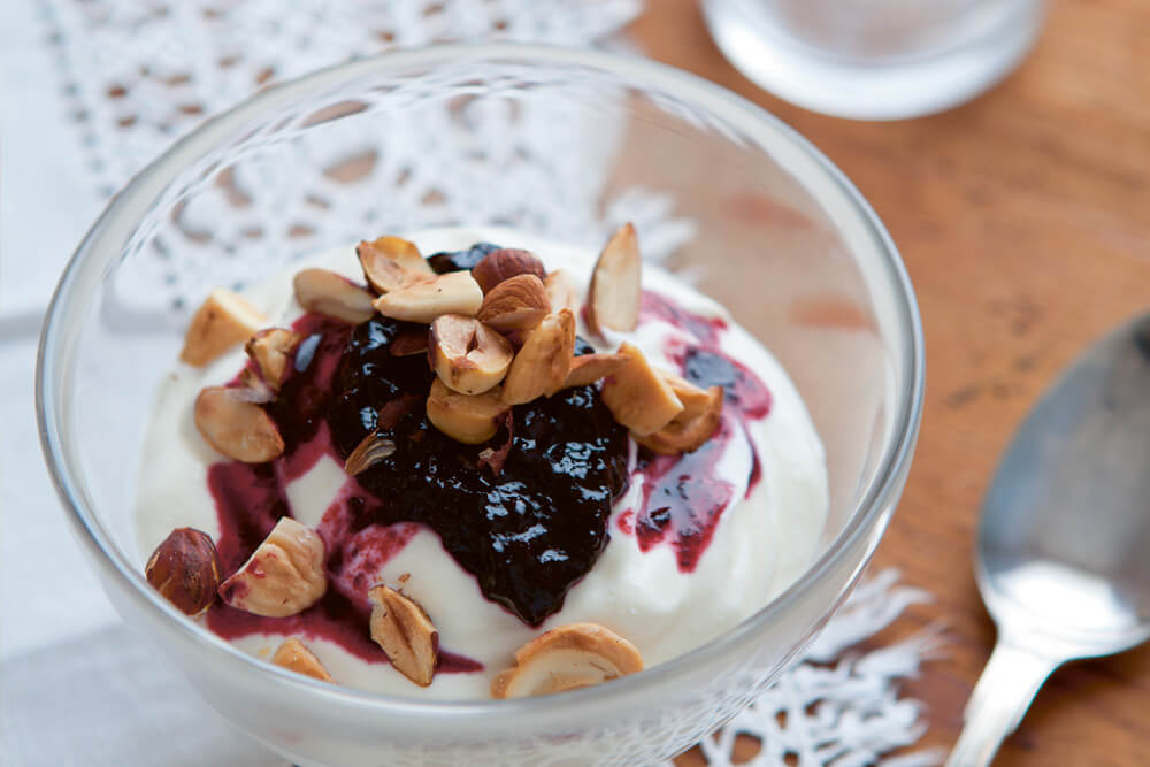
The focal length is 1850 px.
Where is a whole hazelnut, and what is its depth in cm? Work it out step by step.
Location: (185, 569)
Edges: (176, 529), (194, 614)
Span in pixels = √((194 - 176)² + (614 - 529)²) = 87 px
True span ≈ 1.1 cm
Depth = focal length × true span / span in pixels = 1850 × 1.1 / 87 = 23.4 cm
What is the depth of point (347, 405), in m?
0.24
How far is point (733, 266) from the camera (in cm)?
31.9
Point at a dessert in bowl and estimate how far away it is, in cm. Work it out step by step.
Location: (476, 466)
Edges: (143, 460), (821, 472)
Span in pixels = √((821 - 143)² + (472 - 460)²) = 678 px
True span ≈ 9.0 cm
Depth = focal length × true span / span in pixels = 1850 × 9.0 / 678 = 24.6 cm
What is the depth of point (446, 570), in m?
0.24
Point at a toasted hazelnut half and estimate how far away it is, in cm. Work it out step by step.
Location: (567, 661)
Edges: (491, 681), (634, 645)
Span in pixels = √((634 - 491)² + (681 - 645)²) = 147 px
True span ≈ 1.9 cm
Depth = focal length × true span / span in pixels = 1850 × 1.9 / 147 = 23.9 cm
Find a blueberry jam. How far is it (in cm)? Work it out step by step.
Location: (466, 492)
Edges: (337, 380), (602, 550)
Span in pixels = √((602 - 337)² + (550 - 380)²) = 315 px
True span ≈ 4.1 cm
Depth = focal length × true span / span in pixels = 1850 × 4.1 / 315 = 24.1 cm
